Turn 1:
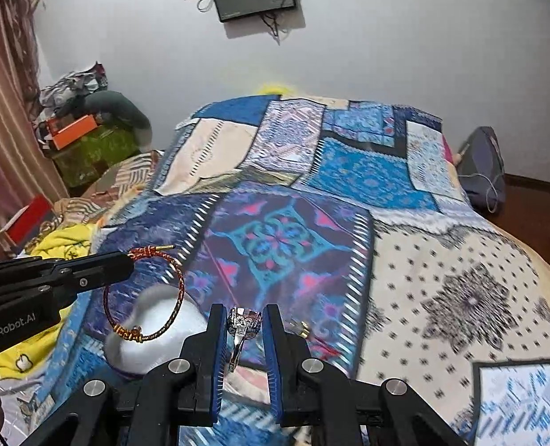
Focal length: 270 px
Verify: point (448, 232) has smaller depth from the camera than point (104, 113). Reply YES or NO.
YES.
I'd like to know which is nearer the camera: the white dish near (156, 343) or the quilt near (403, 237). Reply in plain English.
In the depth comparison of the white dish near (156, 343) and the quilt near (403, 237), the closer one is the white dish.
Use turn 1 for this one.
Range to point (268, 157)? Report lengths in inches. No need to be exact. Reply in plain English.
Point (268, 157) is at a depth of 25in.
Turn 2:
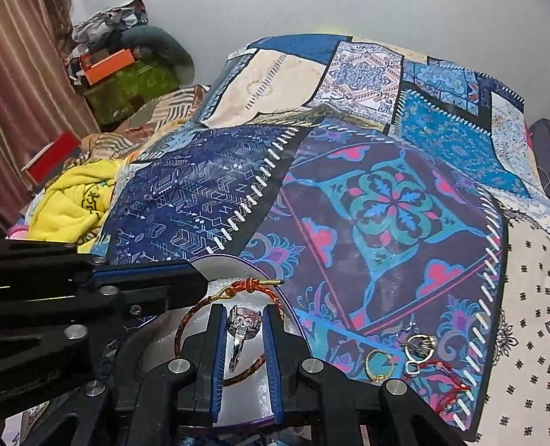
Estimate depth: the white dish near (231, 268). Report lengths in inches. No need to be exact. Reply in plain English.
In camera coordinates, the white dish near (231, 268) has a depth of 6in.
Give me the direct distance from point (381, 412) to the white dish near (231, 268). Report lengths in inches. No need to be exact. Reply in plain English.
The real-world distance between point (381, 412) and the white dish near (231, 268) is approximately 5in.
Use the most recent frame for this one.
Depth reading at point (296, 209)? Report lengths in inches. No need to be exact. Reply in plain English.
From the look of it, point (296, 209) is 8in from the camera.
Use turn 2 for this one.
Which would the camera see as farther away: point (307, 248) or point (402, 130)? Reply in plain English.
For point (307, 248) versus point (402, 130), the deeper object is point (402, 130).
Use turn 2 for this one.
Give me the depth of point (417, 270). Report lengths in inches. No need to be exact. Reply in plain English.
Measured from the camera, point (417, 270) is 7in away.
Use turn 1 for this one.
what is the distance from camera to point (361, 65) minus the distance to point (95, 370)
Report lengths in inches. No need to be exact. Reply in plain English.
Compared with point (95, 370), point (361, 65) is farther from the lens by 39in.
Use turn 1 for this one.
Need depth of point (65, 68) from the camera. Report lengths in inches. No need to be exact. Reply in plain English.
In camera coordinates, point (65, 68) has a depth of 54in.
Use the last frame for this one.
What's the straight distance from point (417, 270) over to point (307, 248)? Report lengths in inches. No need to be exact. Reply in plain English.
Taking depth into account, point (417, 270) and point (307, 248) are 3in apart.
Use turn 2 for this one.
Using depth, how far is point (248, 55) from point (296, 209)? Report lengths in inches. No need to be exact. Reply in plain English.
Point (248, 55) and point (296, 209) sit about 21in from each other.
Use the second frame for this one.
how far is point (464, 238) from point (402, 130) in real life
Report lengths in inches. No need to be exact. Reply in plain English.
distance from point (402, 130) to point (464, 238) is roughly 12in
